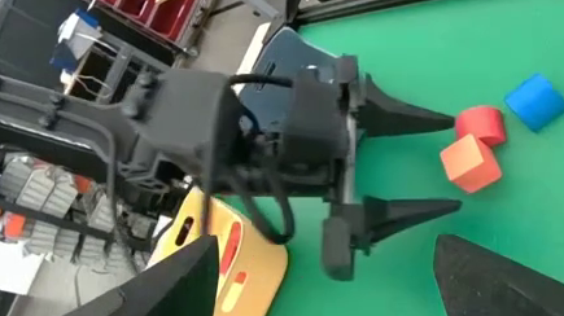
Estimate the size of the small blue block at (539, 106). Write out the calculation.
Physical span ~ 3.4 cm
Edge pixels: (521, 85), (551, 120)
Apparent span = sqrt((551 - 521)**2 + (120 - 85)**2) = 46 px
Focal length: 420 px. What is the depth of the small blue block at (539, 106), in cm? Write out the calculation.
Distance from the camera = focal length * physical span / apparent span = 420 * 3.4 / 46 = 31.0 cm
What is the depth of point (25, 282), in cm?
395.1
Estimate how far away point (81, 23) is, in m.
3.484
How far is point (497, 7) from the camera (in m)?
0.389
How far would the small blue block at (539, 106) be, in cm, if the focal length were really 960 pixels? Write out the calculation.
Distance from the camera = focal length * physical span / apparent span = 960 * 3.4 / 46 = 71.0 cm
